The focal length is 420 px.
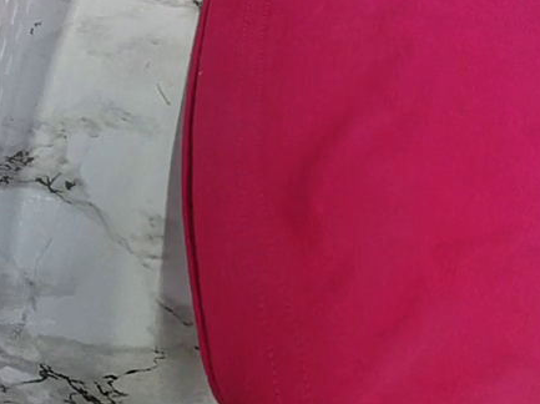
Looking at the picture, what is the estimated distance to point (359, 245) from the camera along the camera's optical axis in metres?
0.147

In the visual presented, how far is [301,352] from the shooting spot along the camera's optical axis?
142 millimetres

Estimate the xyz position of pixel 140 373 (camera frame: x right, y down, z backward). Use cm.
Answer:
(-4.6, 5.9, -13.3)

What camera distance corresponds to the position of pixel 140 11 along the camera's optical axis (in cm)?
14.1

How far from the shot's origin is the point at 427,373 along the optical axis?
148 millimetres

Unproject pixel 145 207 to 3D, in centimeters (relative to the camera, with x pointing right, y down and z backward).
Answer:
(-4.2, 0.1, -13.8)

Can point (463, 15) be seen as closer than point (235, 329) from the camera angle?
No

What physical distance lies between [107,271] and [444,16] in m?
0.168

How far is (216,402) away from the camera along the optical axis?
13.9 centimetres

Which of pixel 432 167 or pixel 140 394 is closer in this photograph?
pixel 140 394

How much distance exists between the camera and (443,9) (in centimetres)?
16.0

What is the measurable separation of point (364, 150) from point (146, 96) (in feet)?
0.260

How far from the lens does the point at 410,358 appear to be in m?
0.147

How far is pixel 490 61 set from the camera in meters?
0.162

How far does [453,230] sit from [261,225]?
0.075 metres

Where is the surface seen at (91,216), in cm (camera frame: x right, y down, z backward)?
(-6.0, 0.4, -13.3)

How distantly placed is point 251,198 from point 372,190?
0.044 metres

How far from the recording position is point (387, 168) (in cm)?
15.0

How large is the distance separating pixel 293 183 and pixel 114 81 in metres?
0.073

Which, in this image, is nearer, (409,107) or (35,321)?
(35,321)
